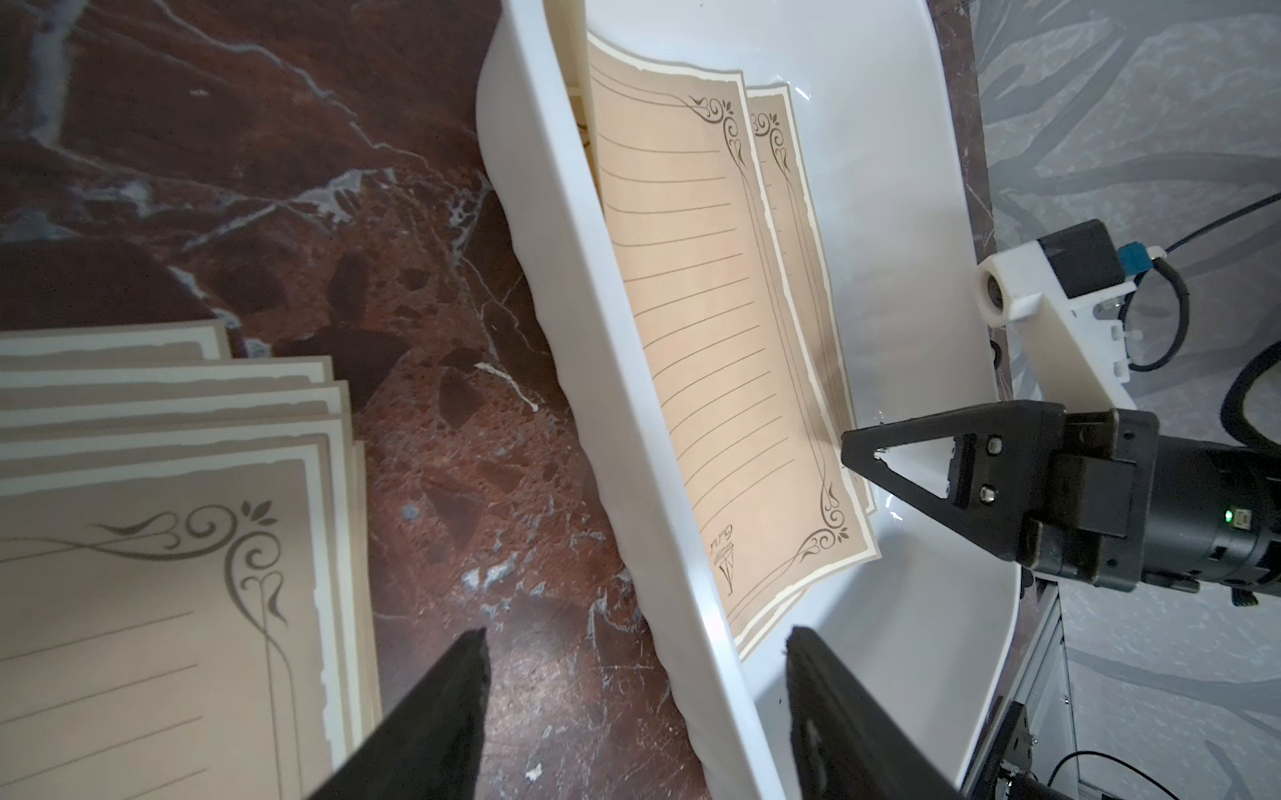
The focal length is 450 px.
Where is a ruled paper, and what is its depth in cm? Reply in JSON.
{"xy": [780, 518], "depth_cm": 24.6}
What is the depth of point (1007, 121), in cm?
54.8
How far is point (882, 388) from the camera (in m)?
0.281
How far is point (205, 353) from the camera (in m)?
0.113
